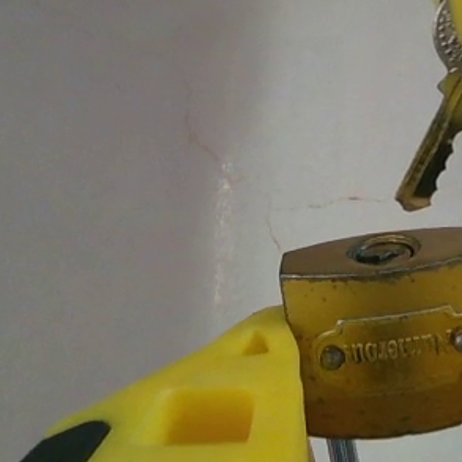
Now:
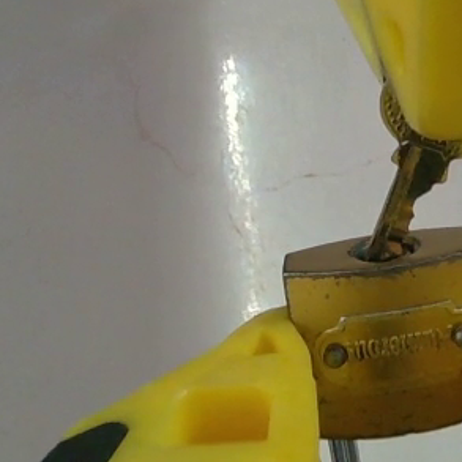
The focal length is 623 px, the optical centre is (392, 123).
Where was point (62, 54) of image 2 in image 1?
[119, 47]
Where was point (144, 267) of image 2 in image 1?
[177, 264]
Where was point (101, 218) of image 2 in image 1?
[139, 211]
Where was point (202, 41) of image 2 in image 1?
[262, 55]
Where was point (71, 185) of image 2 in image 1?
[113, 174]
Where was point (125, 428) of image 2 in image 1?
on the gripper
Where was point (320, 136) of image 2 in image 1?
[369, 161]
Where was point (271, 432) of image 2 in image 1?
on the gripper
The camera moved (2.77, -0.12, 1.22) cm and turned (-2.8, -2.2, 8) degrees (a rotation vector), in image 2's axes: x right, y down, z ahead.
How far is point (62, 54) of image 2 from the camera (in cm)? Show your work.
Match in image 1: (119, 47)
Lens distortion: small
Corrected for the turn = (119, 47) rotated by (2.8, 2.2, -8) degrees = (136, 54)
Shift in x = 136 − 62 = 74 px
Pixels from centre = 136 − 392 = -256 px
Depth = (focal length × move right − pixels from centre × move ahead) ÷ shift = (623 × 2.77 − (-256) × 1.22) ÷ 74 = (1725.71 − (-312.32)) ÷ 74 = 2038.03 ÷ 74 = 27.5 cm
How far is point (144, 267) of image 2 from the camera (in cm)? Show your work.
Match in image 1: (177, 264)
Lens distortion: small
Corrected for the turn = (177, 264) rotated by (2.8, 2.2, -8) degrees = (225, 257)
Shift in x = 225 − 144 = 81 px
Pixels from centre = 225 − 392 = -167 px
Depth = (focal length × move right − pixels from centre × move ahead) ÷ shift = (623 × 2.77 − (-167) × 1.22) ÷ 81 = (1725.71 − (-203.74)) ÷ 81 = 1929.45 ÷ 81 = 23.8 cm
